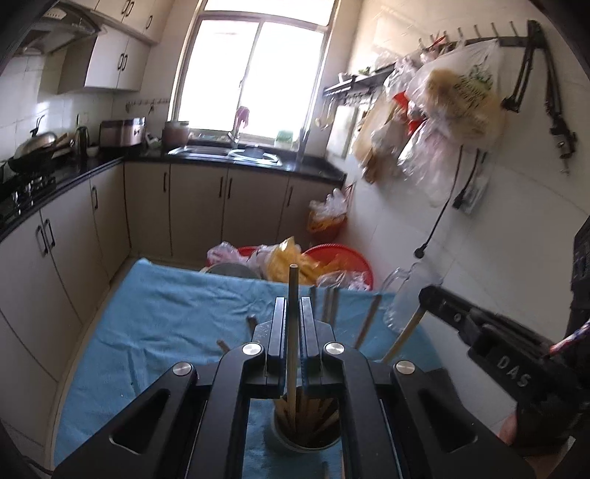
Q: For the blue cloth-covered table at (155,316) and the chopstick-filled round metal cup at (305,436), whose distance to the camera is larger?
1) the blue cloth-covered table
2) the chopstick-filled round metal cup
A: 1)
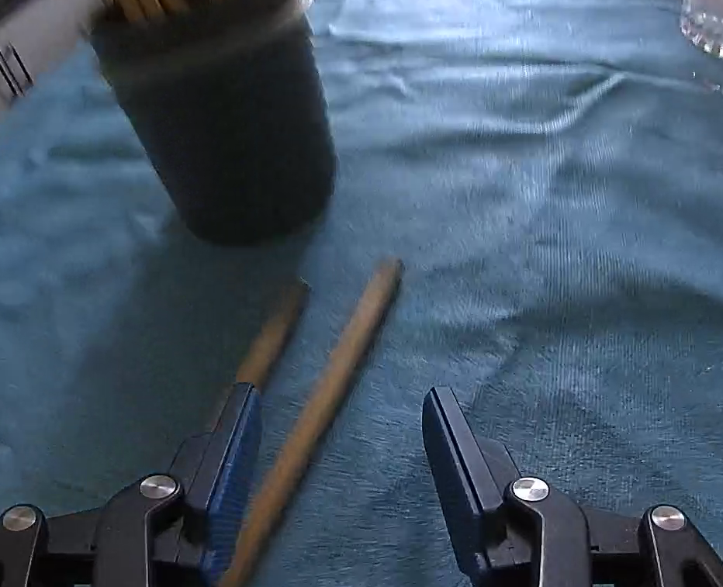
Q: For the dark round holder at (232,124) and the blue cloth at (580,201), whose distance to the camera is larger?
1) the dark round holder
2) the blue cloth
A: 2)
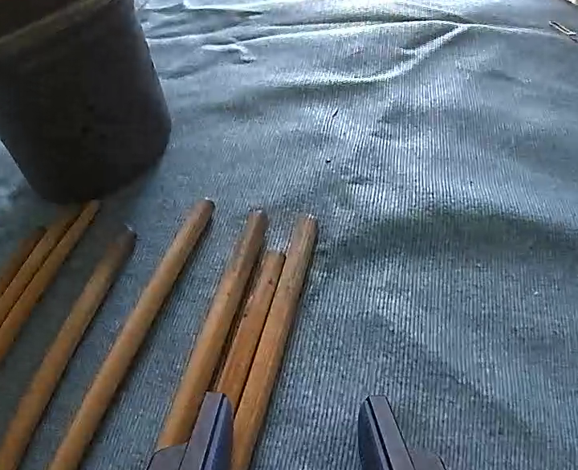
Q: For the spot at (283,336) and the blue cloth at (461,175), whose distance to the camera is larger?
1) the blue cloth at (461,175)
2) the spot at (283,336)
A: 1)
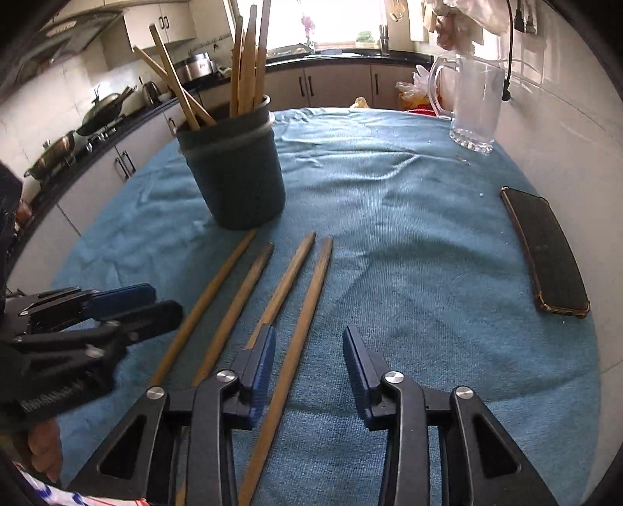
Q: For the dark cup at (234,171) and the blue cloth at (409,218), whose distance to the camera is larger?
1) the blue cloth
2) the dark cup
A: 1)
